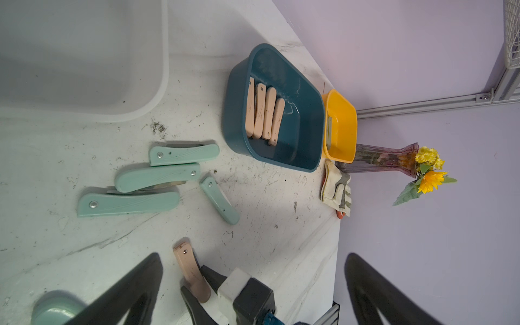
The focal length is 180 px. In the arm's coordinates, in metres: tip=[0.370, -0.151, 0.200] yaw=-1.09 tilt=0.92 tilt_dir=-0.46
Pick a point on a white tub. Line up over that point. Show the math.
White tub: pixel (84, 53)
Spot straight below the gripper: (148, 209)
Gap right in the image ≈ -0.057 m
Gap up in the image ≈ 0.149 m
Image right, in the arm's axes = (cos(yaw), sin(yaw)) = (cos(-1.09), sin(-1.09)) = (0.462, -0.887)
Image up, in the arm's axes = (-sin(yaw), cos(yaw)) = (0.887, 0.462)
Move = gap right · image right + gap up · image up = -0.057 · (0.462, -0.887) + 0.149 · (0.887, 0.462) = (0.106, 0.119) m
Goal = tip + move = (0.370, -0.151) + (0.106, 0.119) = (0.476, -0.032) m
Distance to move = √(0.106² + 0.119²) = 0.159 m
Lined up to begin with (within 0.02 m)? 0.159 ≥ 0.02, so no
